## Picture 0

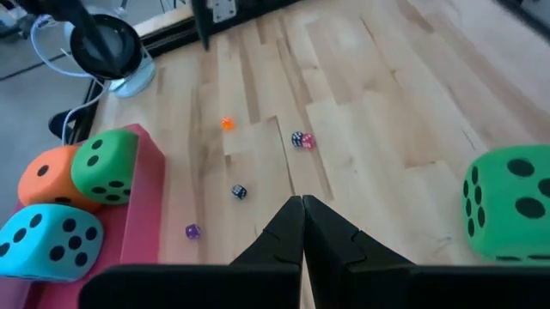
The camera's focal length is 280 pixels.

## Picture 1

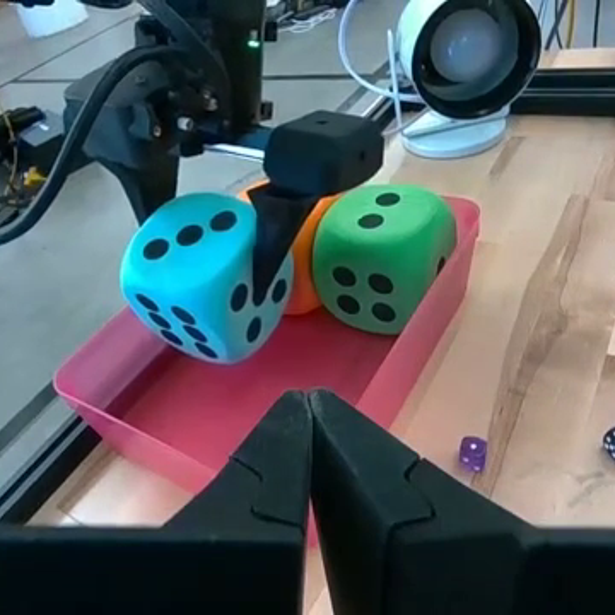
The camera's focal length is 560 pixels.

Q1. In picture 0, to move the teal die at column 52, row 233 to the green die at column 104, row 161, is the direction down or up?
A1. Up.

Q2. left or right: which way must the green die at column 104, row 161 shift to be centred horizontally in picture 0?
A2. Right.

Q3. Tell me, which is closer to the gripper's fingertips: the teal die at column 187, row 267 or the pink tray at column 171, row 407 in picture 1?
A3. The teal die.

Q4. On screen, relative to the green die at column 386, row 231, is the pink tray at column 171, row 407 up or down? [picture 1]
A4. Down.

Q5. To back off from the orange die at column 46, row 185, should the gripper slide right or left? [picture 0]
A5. Right.

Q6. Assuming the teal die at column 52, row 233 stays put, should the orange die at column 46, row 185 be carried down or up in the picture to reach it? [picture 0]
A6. Down.

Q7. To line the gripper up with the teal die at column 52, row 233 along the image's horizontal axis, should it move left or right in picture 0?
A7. Left.

